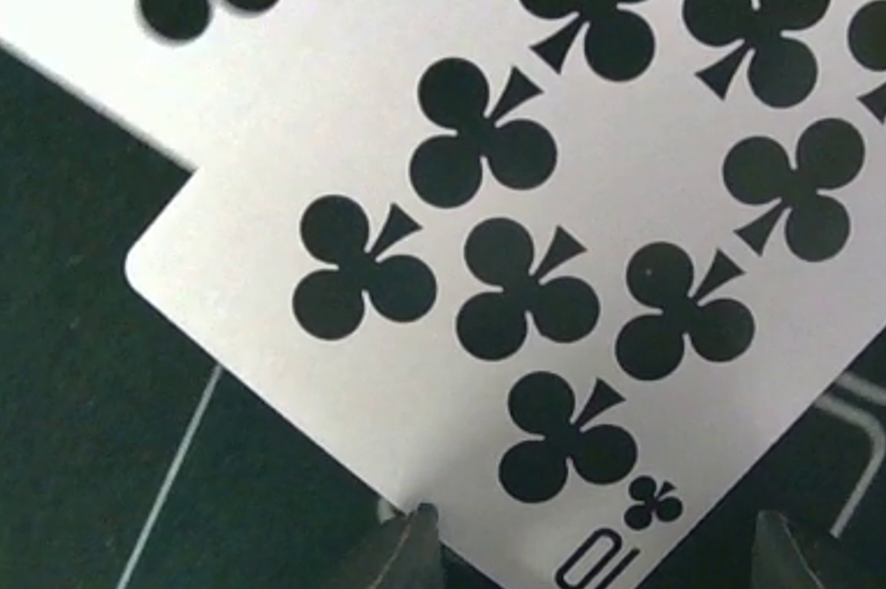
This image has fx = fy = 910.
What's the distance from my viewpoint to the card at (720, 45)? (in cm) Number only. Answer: 8.7
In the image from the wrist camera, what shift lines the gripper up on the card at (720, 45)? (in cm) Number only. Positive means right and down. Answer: (+1.1, -5.1)
